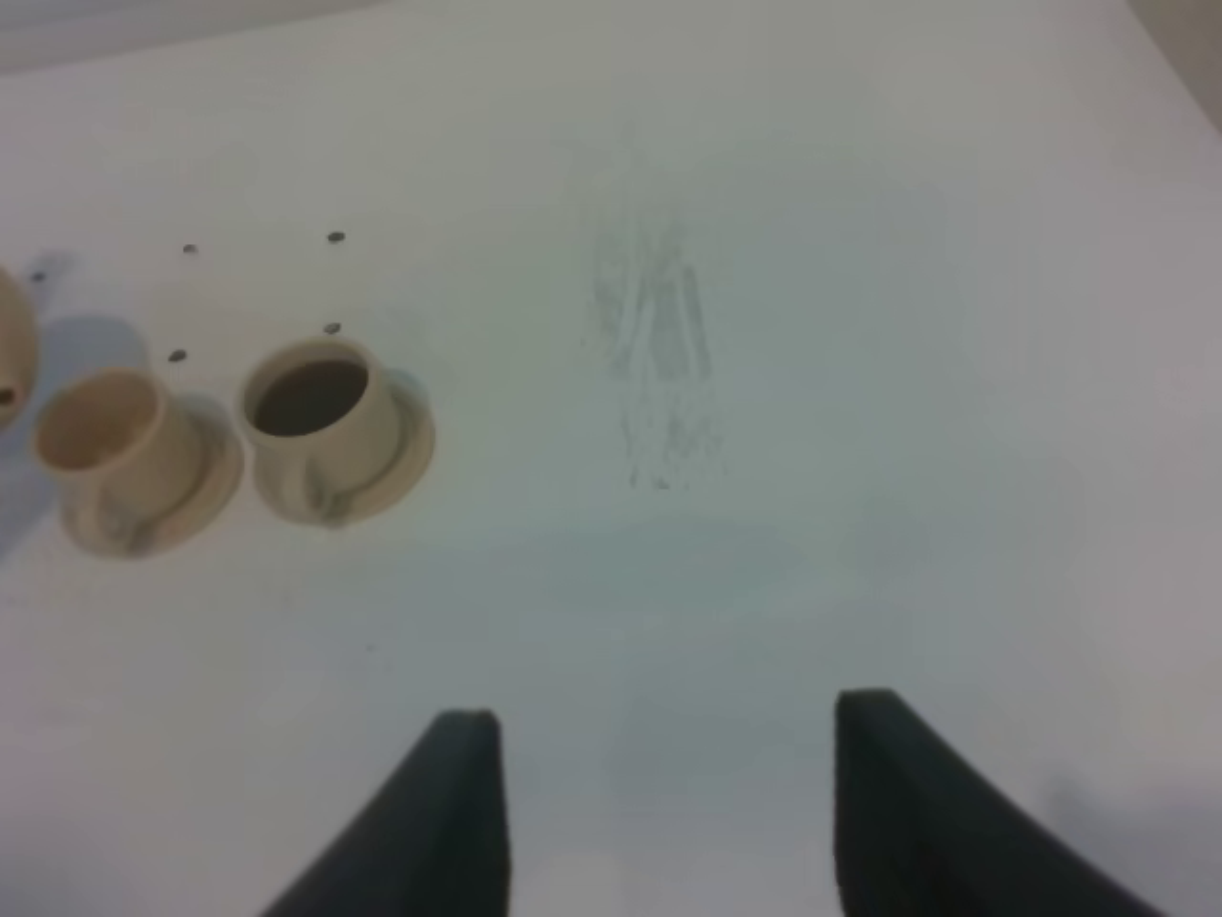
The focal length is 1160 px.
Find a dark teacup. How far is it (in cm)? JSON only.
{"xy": [316, 405], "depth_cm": 46.7}
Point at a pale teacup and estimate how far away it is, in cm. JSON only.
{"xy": [105, 430], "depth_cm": 47.2}
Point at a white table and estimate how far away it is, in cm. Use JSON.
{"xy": [821, 440], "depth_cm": 45.2}
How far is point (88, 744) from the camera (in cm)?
40.9
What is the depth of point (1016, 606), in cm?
39.7
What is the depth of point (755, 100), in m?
0.596
